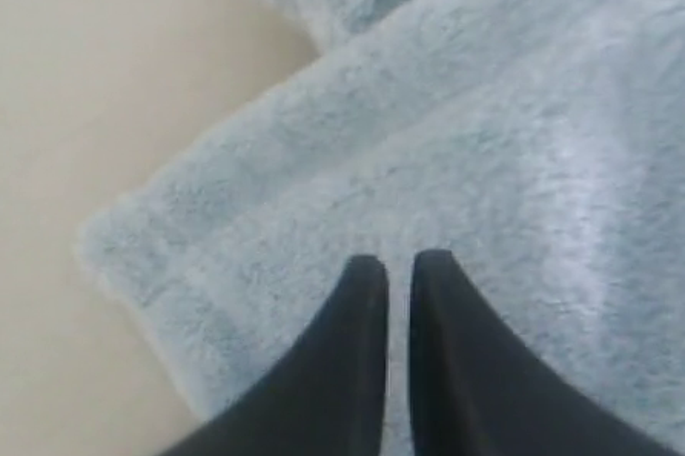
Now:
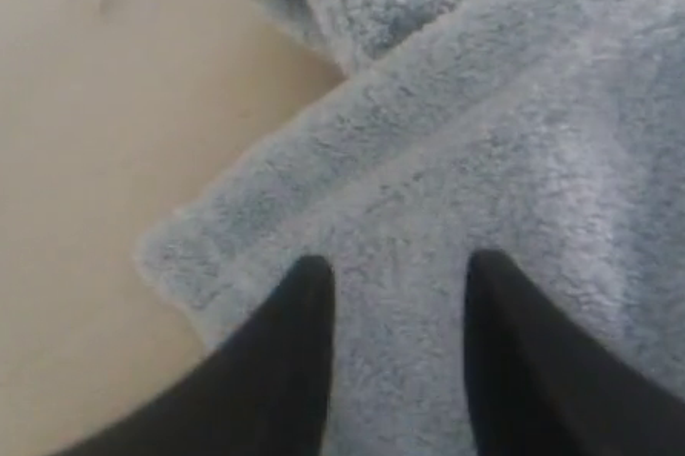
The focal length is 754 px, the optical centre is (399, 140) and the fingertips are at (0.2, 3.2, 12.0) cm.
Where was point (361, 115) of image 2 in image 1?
[335, 100]
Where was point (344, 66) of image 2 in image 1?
[320, 41]
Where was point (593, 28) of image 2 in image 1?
[609, 6]
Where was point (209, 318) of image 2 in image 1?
[154, 316]
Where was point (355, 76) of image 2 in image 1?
[331, 53]
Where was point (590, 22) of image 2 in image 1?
out of view
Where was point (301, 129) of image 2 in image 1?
[267, 112]
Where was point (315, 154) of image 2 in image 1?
[280, 140]
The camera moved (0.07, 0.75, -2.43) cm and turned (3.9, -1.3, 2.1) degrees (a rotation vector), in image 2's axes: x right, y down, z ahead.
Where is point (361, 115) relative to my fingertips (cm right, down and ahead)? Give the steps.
In image 1: (335, 100)
Lens distortion: small
With the camera's turn undone = (335, 100) rotated by (-3.9, 1.3, -2.1) degrees = (352, 153)
Parallax in y = 153 − 115 = 38 px
Pixels from centre = 153 − 140 = 13 px
Depth = (focal length × move down − pixels from centre × move ahead) / parallax = (754 × 0.75 − 13 × (-2.43)) / 38 = (565.5 − (-31.59)) / 38 = 597.09 / 38 = 15.7 cm
Right of the camera = (x − centre x) × depth / focal length = (361 − 399) × 15.7 / 754 = -0.8 cm
Down from the camera = (y − centre y) × depth / focal length = (115 − 140) × 15.7 / 754 = -0.5 cm
From the fingertips = (right, down, depth) − fingertips = (-0.8, -0.5, 15.7) − (0.2, 3.2, 12.0) = (-1.0, -3.7, 3.7) cm
Would the fingertips close on that exact spot? no
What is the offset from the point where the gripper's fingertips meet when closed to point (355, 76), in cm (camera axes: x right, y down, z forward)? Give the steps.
In image 1: (331, 53)
Lens distortion: small
With the camera's turn undone = (331, 53) rotated by (-3.9, 1.3, -2.1) degrees = (346, 107)
Parallax in y = 107 − 76 = 31 px
Pixels from centre = 107 − 140 = -33 px
Depth = (focal length × move down − pixels from centre × move ahead) / parallax = (754 × 0.75 − (-33) × (-2.43)) / 31 = (565.5 − 80.19) / 31 = 485.31 / 31 = 15.7 cm
Right of the camera = (x − centre x) × depth / focal length = (355 − 399) × 15.7 / 754 = -0.9 cm
Down from the camera = (y − centre y) × depth / focal length = (76 − 140) × 15.7 / 754 = -1.3 cm
From the fingertips = (right, down, depth) − fingertips = (-0.9, -1.3, 15.7) − (0.2, 3.2, 12.0) = (-1.1, -4.5, 3.7) cm
Would the fingertips close on that exact spot? no
